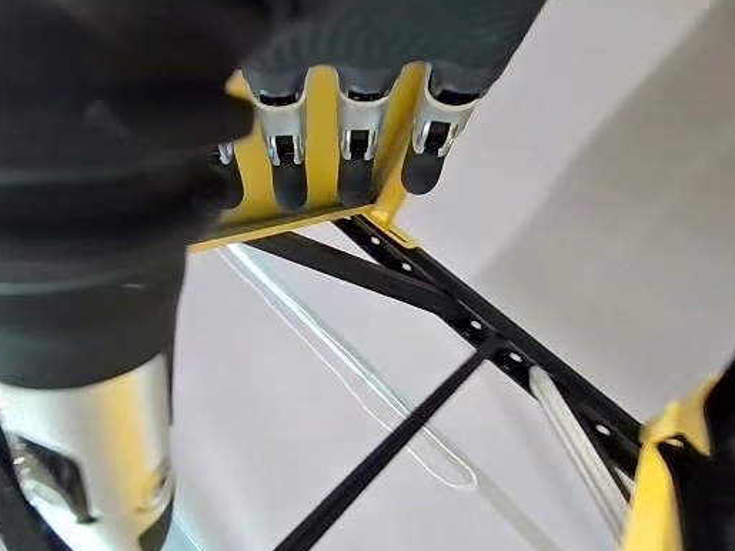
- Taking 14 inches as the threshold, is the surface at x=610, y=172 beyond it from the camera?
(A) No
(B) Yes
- (B) Yes
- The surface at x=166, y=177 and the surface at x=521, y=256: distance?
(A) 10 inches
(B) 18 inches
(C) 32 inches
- (C) 32 inches
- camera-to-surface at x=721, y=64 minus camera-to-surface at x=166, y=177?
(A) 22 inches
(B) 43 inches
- (A) 22 inches
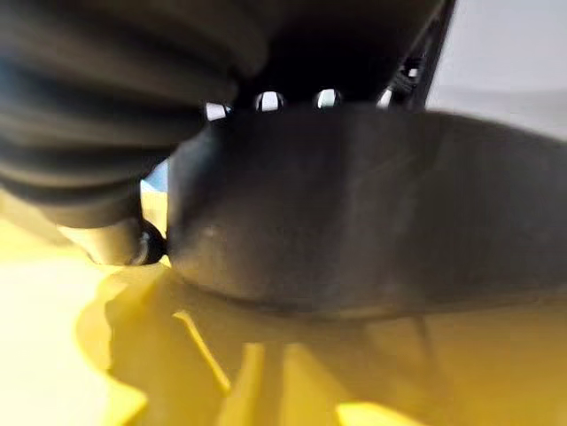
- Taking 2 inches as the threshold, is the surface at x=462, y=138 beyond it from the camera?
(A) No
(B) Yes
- (B) Yes
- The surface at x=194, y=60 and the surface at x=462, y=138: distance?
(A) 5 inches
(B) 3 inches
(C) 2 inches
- (B) 3 inches
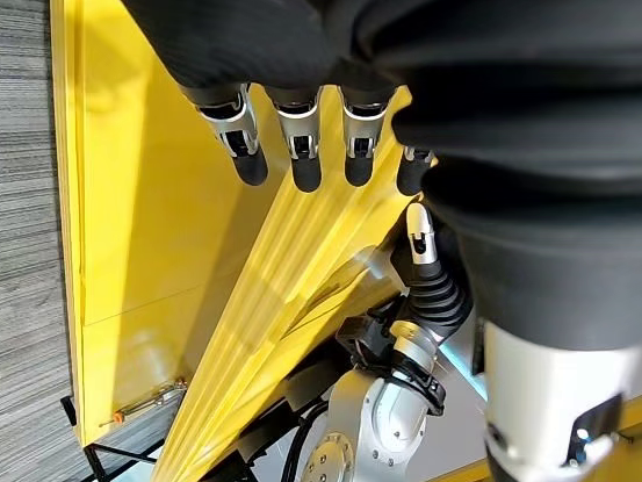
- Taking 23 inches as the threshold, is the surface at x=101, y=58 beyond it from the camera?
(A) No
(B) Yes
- (A) No
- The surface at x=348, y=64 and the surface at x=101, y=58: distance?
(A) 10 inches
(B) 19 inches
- (B) 19 inches
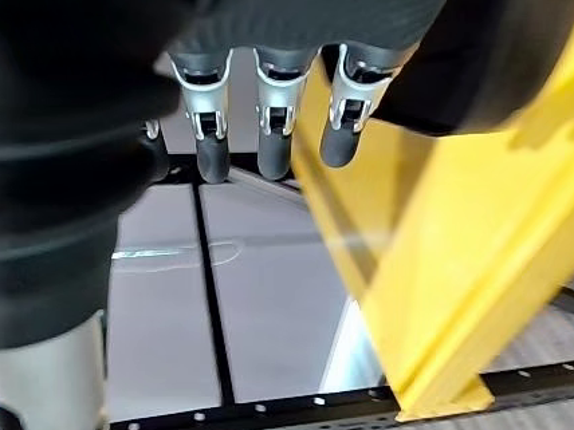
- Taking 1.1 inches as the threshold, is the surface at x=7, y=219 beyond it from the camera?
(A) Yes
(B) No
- (A) Yes
